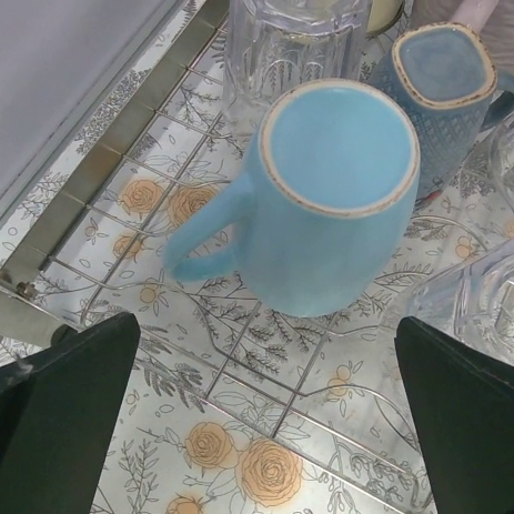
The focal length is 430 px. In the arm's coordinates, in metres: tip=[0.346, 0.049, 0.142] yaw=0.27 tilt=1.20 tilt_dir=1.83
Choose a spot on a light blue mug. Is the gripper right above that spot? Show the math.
Light blue mug: at (318, 205)
Going straight down, the gripper lands at: (256, 367)
Offset right in the picture ≈ 0.019 m
Offset up in the picture ≈ 0.037 m
Picture right, in the arm's axes = (cos(yaw), sin(yaw)) = (cos(0.27), sin(0.27)) = (0.964, 0.267)
Picture up, in the arm's axes = (-sin(yaw), cos(yaw)) = (-0.267, 0.964)
Move = offset right × picture right + offset up × picture up = 0.019 × (0.964, 0.267) + 0.037 × (-0.267, 0.964) = (0.008, 0.041) m
Goal = tip + move = (0.346, 0.049) + (0.008, 0.041) = (0.354, 0.090) m
Length of the move = √(0.008² + 0.041²) = 0.042 m
Lined up (within 0.02 m)? 0.042 ≥ 0.02, so no
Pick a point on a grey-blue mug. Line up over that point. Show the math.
Grey-blue mug: at (439, 72)
Going straight down, the gripper lands at: (256, 367)
Offset right in the picture ≈ 0.075 m
Offset up in the picture ≈ 0.108 m
Picture right, in the arm's axes = (cos(yaw), sin(yaw)) = (cos(0.27), sin(0.27)) = (0.964, 0.267)
Picture up, in the arm's axes = (-sin(yaw), cos(yaw)) = (-0.267, 0.964)
Move = offset right × picture right + offset up × picture up = 0.075 × (0.964, 0.267) + 0.108 × (-0.267, 0.964) = (0.043, 0.124) m
Goal = tip + move = (0.346, 0.049) + (0.043, 0.124) = (0.389, 0.173) m
Length of the move = √(0.043² + 0.124²) = 0.131 m
Lined up before the move (within 0.02 m)? 0.131 ≥ 0.02, so no
